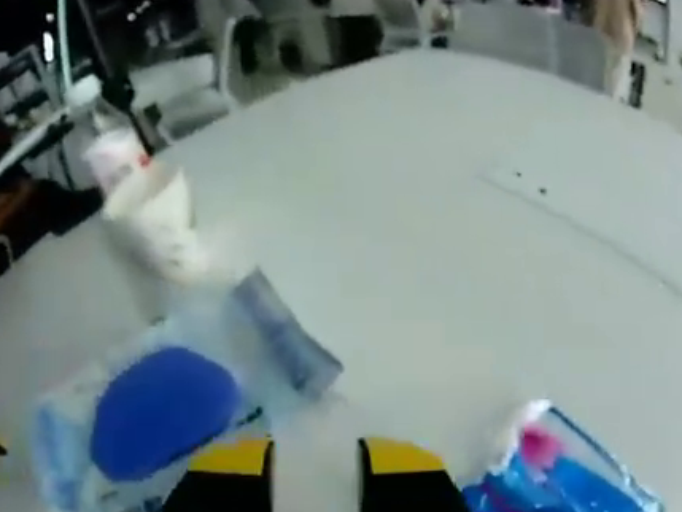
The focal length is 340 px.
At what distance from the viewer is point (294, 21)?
3375 millimetres

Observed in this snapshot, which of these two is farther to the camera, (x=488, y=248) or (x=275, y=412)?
(x=488, y=248)

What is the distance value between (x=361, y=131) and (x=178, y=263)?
0.279 m

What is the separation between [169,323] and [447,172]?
28.1 cm

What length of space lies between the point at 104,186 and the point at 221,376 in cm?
19.5

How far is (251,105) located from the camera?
0.574 metres

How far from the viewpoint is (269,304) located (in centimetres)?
19.5

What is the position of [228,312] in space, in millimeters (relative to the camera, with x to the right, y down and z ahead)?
(-73, 36, 210)

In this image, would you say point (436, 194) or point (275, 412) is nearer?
point (275, 412)

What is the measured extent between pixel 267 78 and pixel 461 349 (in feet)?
13.806

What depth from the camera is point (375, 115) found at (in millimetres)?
446

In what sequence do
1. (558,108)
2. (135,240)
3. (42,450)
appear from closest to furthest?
(42,450) → (135,240) → (558,108)

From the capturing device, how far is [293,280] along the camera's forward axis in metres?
0.238

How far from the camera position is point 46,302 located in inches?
10.29

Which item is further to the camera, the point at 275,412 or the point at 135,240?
the point at 135,240

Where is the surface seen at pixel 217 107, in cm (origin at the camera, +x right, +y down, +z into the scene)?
(-52.9, -67.6, 132.9)

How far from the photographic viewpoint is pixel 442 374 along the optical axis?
0.568ft

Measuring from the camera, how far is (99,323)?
9.04 inches

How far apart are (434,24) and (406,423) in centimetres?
303.3

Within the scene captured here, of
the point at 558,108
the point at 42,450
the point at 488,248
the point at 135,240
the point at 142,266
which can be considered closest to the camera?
the point at 42,450

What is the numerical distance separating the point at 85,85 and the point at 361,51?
10.235 ft

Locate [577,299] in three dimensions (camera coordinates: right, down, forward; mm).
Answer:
(167, 25, 193)

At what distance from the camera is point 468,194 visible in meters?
0.288
